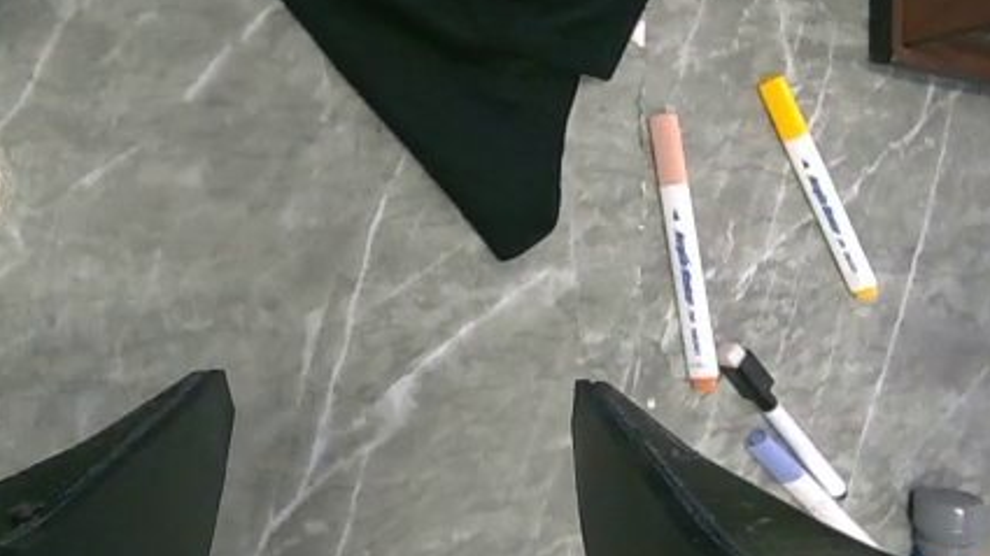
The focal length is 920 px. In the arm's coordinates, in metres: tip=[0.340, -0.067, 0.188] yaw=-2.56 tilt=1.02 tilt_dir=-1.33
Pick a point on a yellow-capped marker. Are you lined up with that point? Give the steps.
Yellow-capped marker: pixel (779, 96)
Spot straight below the gripper: (172, 359)
Offset right in the picture: about 0.271 m
Offset up in the picture: about 0.121 m
Picture right, in the arm's axes = (cos(yaw), sin(yaw)) = (cos(-2.56), sin(-2.56)) = (-0.836, -0.549)
Picture up, in the arm's axes = (-sin(yaw), cos(yaw)) = (0.549, -0.836)
Move = offset right * picture right + offset up * picture up = 0.271 * (-0.836, -0.549) + 0.121 * (0.549, -0.836) = (-0.160, -0.250) m
Goal = tip + move = (0.340, -0.067) + (-0.160, -0.250) = (0.180, -0.317) m
Length of the move = sqrt((-0.160)^2 + (-0.250)^2) = 0.297 m
Lined up (within 0.02 m)? 0.297 >= 0.02, so no
